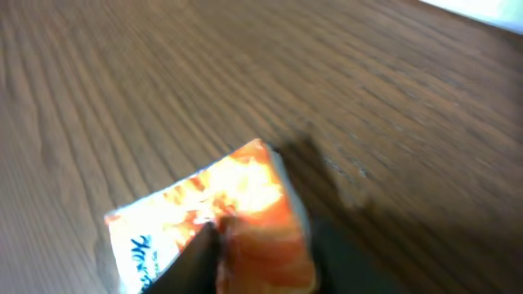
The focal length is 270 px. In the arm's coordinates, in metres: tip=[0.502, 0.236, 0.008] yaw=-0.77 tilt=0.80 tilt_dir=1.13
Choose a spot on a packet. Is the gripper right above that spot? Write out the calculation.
Packet: at (237, 203)
Spot straight below the gripper: (258, 243)
Gap right in the picture ≈ -0.002 m
Gap up in the picture ≈ 0.012 m
Picture right, in the arm's axes = (cos(yaw), sin(yaw)) = (cos(-0.77), sin(-0.77)) = (0.718, -0.696)
Picture up, in the arm's axes = (-sin(yaw), cos(yaw)) = (0.696, 0.718)
Move = gap right * picture right + gap up * picture up = -0.002 * (0.718, -0.696) + 0.012 * (0.696, 0.718) = (0.007, 0.010) m
Goal = tip + move = (0.502, 0.236) + (0.007, 0.010) = (0.509, 0.246) m
Length of the move = sqrt(0.007^2 + 0.010^2) = 0.012 m
Lined up (within 0.02 m)? 0.012 < 0.02, so yes
